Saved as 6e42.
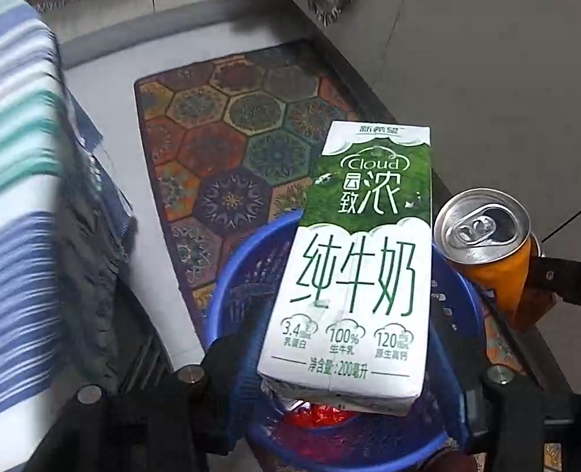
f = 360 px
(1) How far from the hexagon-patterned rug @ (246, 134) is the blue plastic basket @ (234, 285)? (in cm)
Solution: Roughly 45 cm.
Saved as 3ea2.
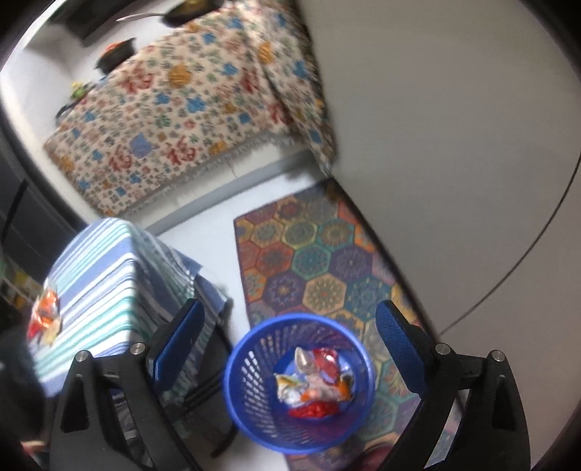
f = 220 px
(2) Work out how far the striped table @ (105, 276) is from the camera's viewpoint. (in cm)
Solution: It's 28 cm away.
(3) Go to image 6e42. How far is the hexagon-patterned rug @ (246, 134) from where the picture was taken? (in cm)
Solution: 69 cm.
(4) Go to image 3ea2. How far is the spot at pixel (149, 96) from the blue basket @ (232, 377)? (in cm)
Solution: Just about 86 cm.
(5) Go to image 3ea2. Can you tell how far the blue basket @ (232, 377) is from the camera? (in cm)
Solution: 33 cm.
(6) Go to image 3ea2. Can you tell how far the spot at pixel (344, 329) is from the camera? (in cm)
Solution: Roughly 33 cm from the viewpoint.
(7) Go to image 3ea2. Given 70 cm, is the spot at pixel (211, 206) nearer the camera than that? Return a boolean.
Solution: False
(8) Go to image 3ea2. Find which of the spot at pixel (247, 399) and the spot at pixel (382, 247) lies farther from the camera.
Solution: That would be the spot at pixel (382, 247).
